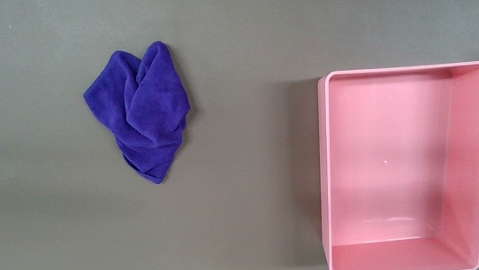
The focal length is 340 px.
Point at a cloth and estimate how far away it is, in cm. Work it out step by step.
Location: (138, 98)
Endpoints: (112, 55), (177, 148)
Span in the image = √((177 − 112)² + (148 − 55)²) = 113 px
Physical span ≈ 17.4 cm
Distance = focal length × physical span / span in the image = 340 × 17.4 / 113 = 52.4 cm
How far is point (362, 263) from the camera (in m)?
0.577
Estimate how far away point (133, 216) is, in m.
0.603
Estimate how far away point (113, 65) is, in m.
0.527
